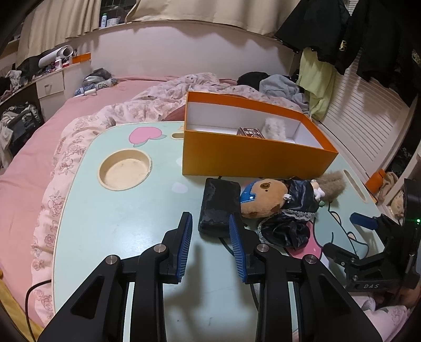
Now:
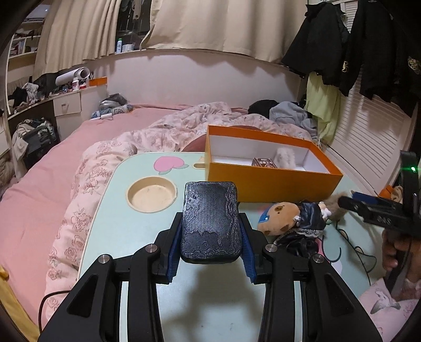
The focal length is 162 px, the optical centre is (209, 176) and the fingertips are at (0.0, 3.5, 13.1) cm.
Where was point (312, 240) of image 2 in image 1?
[303, 223]
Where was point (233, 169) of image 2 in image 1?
[215, 138]
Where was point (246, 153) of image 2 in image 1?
[231, 123]
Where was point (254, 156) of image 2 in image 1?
[239, 126]
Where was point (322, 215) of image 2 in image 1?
[314, 196]
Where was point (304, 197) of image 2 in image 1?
[294, 173]
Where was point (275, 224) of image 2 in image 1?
[263, 205]
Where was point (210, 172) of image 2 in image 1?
[185, 141]
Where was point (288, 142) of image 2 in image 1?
[278, 112]
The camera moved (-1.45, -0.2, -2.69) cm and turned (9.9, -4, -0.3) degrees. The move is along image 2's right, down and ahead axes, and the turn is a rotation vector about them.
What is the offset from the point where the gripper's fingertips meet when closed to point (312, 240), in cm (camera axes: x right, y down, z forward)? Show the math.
In image 1: (303, 223)
Lens distortion: too large to triangulate
Depth ≈ 15.5 cm
Right of the camera ≈ 12.5 cm
Down from the camera ≈ 7.7 cm
From the fingertips = (right, down, depth) - fingertips = (12.5, 7.7, 15.5) - (0.0, 3.5, 13.1) = (12.5, 4.2, 2.4) cm
Would the fingertips close on that exact spot? no
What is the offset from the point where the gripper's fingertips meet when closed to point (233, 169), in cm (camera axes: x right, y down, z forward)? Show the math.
In image 1: (215, 138)
Lens distortion: small
Corrected for the turn = (215, 138) rotated by (-9.9, 4, 0.3) degrees = (226, 167)
Shift in x = 226 - 233 = -7 px, too small to triangulate
Depth ≈ 19.5 cm
Right of the camera = (x - centre x) × depth / focal length = (233 - 209) × 19.5 / 162 = 2.9 cm
Down from the camera = (y - centre y) × depth / focal length = (169 - 176) × 19.5 / 162 = -0.8 cm
From the fingertips = (right, down, depth) - fingertips = (2.9, -0.8, 19.5) - (0.0, 3.5, 13.1) = (2.9, -4.3, 6.4) cm
Would the fingertips close on that exact spot? no
